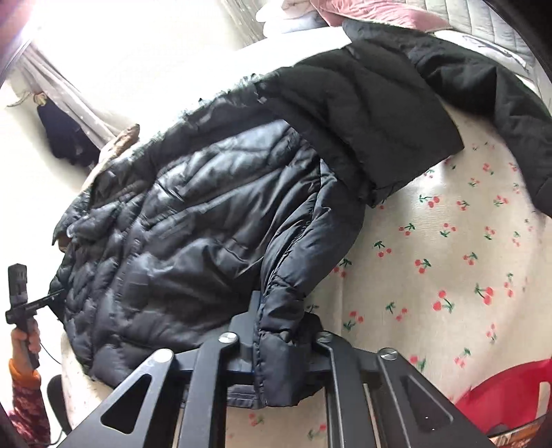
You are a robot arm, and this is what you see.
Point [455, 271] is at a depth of 10.8 cm.
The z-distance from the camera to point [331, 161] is 12.2 cm.
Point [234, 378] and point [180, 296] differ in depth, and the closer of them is point [234, 378].
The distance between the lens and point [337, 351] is 6.9 cm.
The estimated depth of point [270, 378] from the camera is 6.2 cm.
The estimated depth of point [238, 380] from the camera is 6.7 cm.
